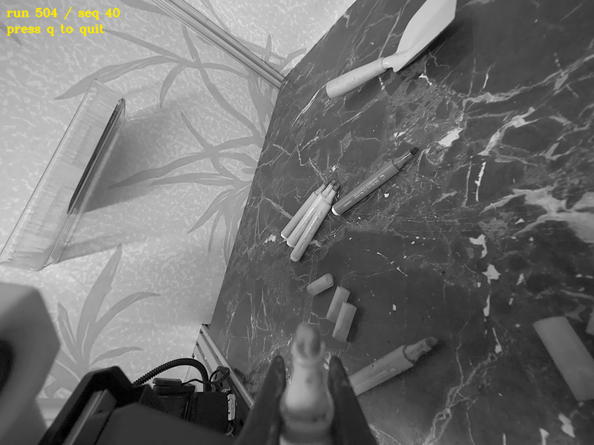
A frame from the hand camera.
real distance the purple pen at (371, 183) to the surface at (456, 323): 15.8 centimetres
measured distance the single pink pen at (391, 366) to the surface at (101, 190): 68.0 centimetres
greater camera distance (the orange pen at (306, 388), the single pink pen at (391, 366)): the single pink pen
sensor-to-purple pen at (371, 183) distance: 29.0 centimetres
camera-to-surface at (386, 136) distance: 31.0 centimetres
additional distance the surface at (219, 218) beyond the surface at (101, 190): 13.7 centimetres
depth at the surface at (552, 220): 15.7 centimetres
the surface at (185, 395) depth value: 36.0 centimetres
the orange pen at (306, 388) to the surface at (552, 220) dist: 18.9 centimetres
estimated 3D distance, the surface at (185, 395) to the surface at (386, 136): 43.2 centimetres
